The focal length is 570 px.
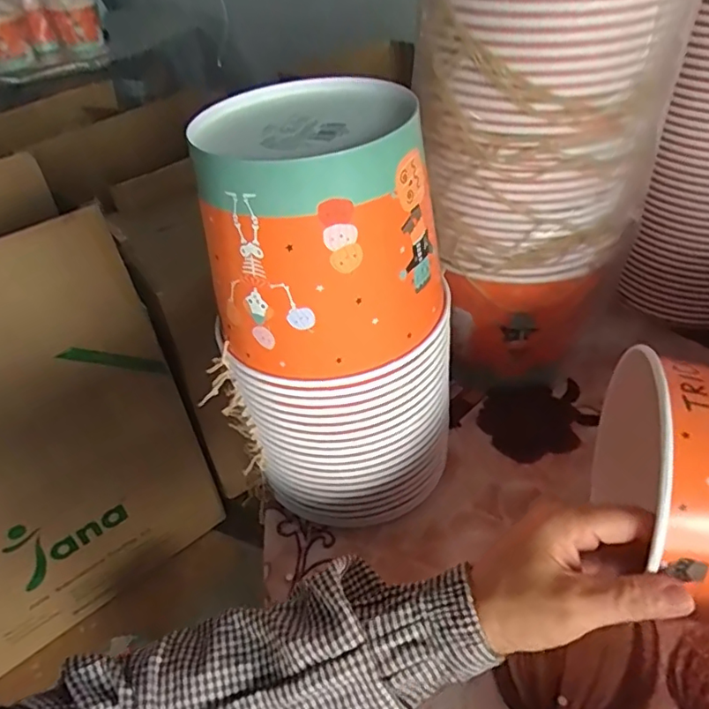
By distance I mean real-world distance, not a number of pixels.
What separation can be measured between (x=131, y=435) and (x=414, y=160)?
892mm

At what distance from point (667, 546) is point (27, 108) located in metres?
2.023

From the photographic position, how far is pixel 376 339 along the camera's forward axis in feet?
1.101

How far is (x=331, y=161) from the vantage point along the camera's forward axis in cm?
28.2

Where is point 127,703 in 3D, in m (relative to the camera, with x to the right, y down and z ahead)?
(-0.120, 0.185, 0.300)

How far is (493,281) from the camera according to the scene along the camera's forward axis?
45.7cm

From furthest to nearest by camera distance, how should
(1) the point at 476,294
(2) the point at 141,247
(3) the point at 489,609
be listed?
(2) the point at 141,247
(1) the point at 476,294
(3) the point at 489,609

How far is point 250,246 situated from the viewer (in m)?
0.300

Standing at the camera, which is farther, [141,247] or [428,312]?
[141,247]

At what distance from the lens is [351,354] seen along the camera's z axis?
0.338 m

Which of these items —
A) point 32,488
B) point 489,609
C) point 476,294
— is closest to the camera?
point 489,609

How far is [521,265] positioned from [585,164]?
0.084 metres

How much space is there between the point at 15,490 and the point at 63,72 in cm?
132.3

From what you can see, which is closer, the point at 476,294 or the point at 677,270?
the point at 476,294

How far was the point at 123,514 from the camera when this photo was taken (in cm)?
114.0

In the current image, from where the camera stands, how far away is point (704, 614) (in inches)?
11.76

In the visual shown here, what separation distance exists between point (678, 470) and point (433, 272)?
6.81 inches

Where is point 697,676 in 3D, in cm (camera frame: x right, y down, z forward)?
(20.4, 19.1, 33.7)

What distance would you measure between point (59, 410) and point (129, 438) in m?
0.155

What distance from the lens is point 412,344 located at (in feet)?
1.163

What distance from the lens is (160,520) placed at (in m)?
1.209

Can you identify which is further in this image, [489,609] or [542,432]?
[542,432]

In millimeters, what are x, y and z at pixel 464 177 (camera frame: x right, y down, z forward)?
(78, -125, 402)
